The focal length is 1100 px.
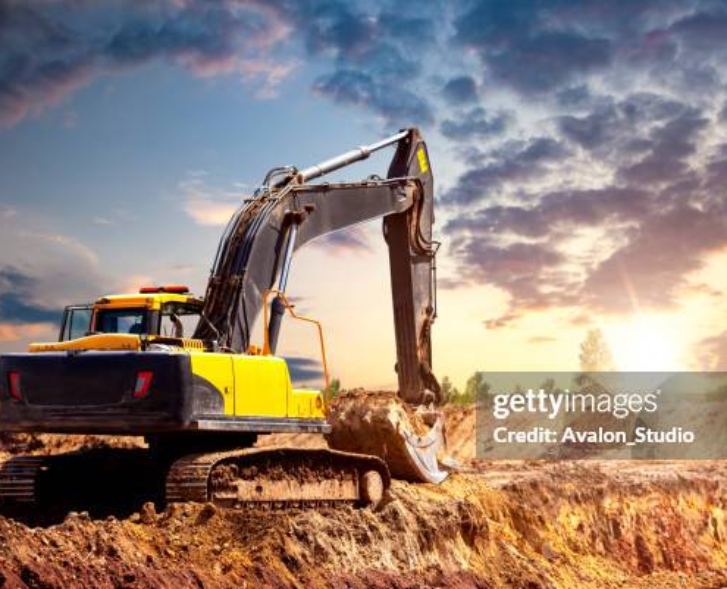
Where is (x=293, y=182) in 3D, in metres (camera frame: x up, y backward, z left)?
(1.67, -16.46, 1.06)

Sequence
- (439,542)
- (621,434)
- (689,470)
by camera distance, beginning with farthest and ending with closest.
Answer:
(621,434) > (689,470) > (439,542)

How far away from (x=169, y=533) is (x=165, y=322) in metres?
2.94

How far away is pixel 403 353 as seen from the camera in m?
20.2

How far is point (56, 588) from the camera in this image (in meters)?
11.2

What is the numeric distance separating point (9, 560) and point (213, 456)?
2.89 metres

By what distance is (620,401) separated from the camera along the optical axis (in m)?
34.1

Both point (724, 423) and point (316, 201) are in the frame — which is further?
point (724, 423)

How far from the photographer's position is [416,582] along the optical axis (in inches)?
585

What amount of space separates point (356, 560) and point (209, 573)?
2.68 meters

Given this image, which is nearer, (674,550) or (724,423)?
(674,550)

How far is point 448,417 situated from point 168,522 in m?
23.3

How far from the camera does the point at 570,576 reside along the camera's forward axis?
1799 centimetres

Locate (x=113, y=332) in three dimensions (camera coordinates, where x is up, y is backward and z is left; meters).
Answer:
(-0.50, -14.41, 3.26)

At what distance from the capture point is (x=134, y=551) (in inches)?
476

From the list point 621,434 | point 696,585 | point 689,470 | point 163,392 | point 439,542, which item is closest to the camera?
point 163,392

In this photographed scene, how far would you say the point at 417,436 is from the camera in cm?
1901

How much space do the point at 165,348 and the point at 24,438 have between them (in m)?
17.0

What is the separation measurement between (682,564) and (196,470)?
13.4m

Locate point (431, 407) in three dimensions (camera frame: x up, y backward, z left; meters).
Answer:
(-2.07, -20.01, -1.24)

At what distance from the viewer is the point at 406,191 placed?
2037 centimetres

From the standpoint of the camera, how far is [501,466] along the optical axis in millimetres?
26526

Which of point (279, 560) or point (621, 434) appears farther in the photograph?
point (621, 434)
